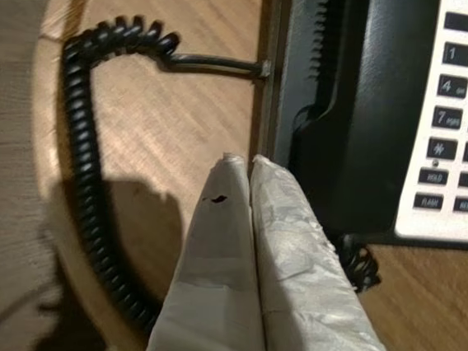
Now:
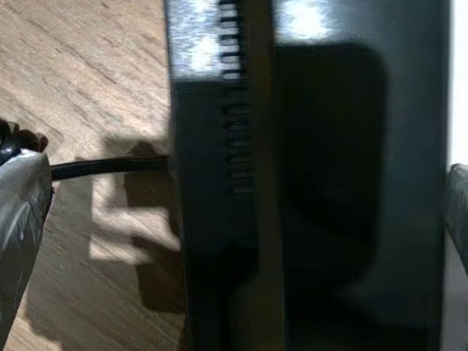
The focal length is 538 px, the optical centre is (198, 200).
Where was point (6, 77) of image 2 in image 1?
[158, 1]
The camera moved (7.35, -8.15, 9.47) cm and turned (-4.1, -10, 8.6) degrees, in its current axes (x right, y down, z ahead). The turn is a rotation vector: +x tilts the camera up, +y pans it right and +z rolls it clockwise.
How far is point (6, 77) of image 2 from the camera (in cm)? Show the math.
In image 1: (158, 1)
Lens distortion: small
Corrected for the turn = (158, 1) rotated by (4.1, 10, -8.6) degrees = (219, -42)
Disparity in x = 219 - 6 = 213 px
Pixels from centre = 219 - 198 = 21 px
Depth = (focal length * move right - pixels from centre * move ahead) / disparity = (538 * 7.35 - 21 * 9.47) / 213 = (3954.3 - 198.87) / 213 = 3755.43 / 213 = 17.6 cm
